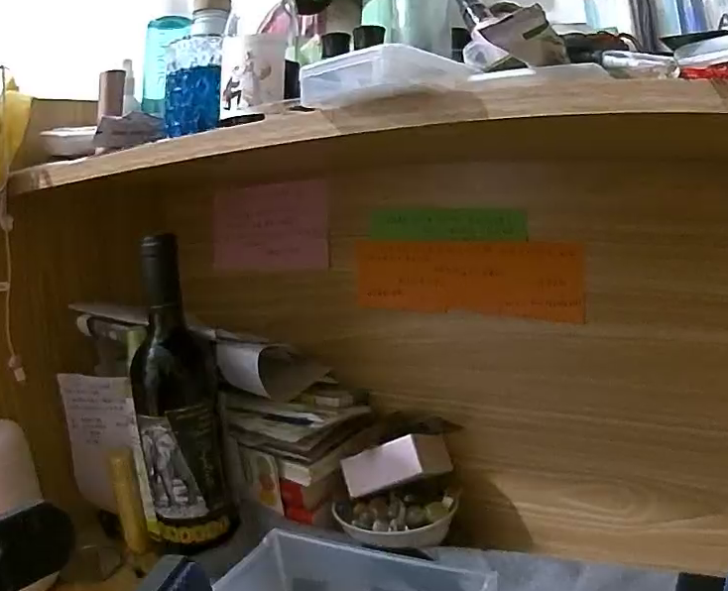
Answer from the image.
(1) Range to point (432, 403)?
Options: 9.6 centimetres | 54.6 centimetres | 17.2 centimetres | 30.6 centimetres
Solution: 54.6 centimetres
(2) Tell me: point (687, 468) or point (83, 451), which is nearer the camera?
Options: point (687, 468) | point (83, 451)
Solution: point (687, 468)
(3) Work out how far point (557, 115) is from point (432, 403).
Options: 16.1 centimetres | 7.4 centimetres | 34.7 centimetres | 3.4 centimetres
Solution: 34.7 centimetres
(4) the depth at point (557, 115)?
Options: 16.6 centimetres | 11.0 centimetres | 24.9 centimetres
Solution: 24.9 centimetres
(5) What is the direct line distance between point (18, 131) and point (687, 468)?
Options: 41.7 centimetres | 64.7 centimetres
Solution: 64.7 centimetres
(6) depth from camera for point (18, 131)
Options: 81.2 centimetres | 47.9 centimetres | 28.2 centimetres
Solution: 47.9 centimetres
